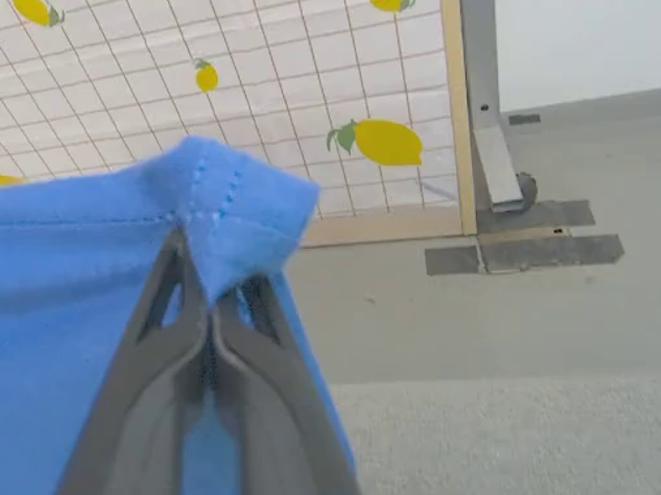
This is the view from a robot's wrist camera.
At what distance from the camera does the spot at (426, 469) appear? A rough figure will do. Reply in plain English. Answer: The camera is 437 mm from the spot at (426, 469).
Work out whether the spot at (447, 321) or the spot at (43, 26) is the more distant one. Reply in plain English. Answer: Probably the spot at (447, 321).
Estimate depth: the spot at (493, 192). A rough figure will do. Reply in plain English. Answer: It's 952 mm away.
